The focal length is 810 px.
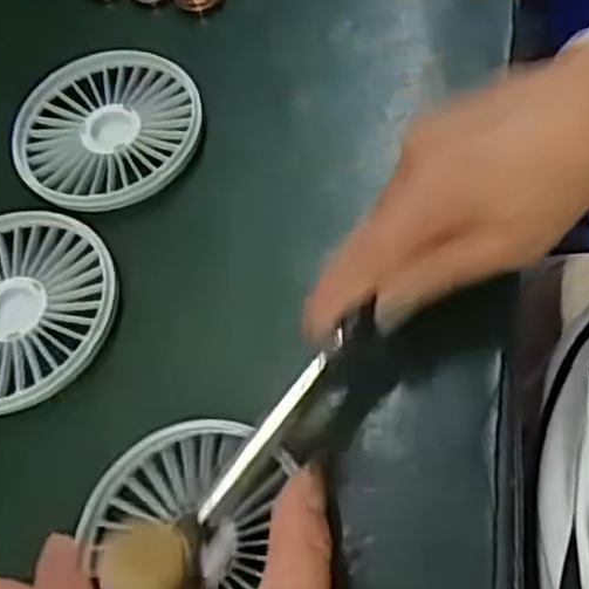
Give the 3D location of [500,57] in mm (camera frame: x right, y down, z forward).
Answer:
(104, -120, 390)

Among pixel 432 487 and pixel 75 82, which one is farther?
pixel 75 82

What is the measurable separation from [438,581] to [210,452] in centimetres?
9.9

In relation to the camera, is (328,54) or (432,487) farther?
(328,54)

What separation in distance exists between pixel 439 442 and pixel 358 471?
3.6cm

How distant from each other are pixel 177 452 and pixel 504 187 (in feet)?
0.543

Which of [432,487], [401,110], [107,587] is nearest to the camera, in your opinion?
[107,587]

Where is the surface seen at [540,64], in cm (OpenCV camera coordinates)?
(10.0, -9.3, 31.0)

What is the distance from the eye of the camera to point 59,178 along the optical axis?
40.4 cm

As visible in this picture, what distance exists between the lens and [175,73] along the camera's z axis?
415 mm

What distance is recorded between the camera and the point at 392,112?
1.284ft

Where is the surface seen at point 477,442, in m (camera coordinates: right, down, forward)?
(0.075, 0.059, 0.334)

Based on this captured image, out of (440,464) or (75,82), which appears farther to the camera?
(75,82)

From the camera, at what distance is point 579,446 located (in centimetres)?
33.2

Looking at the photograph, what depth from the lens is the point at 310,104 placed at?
401 millimetres

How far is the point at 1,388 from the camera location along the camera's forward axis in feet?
1.191

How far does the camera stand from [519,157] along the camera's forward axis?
0.937ft

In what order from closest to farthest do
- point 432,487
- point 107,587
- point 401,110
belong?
point 107,587
point 432,487
point 401,110

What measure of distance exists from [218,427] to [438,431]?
0.291 ft

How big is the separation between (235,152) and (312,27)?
0.088m

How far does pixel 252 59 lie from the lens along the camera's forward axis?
1.362ft

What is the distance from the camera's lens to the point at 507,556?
312 mm

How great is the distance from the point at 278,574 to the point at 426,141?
15.6 cm
